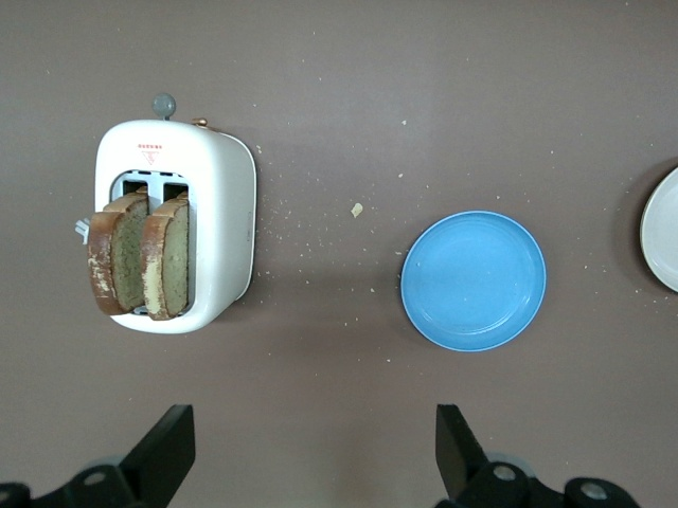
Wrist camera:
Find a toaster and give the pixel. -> (224, 234)
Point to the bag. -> Not in view.
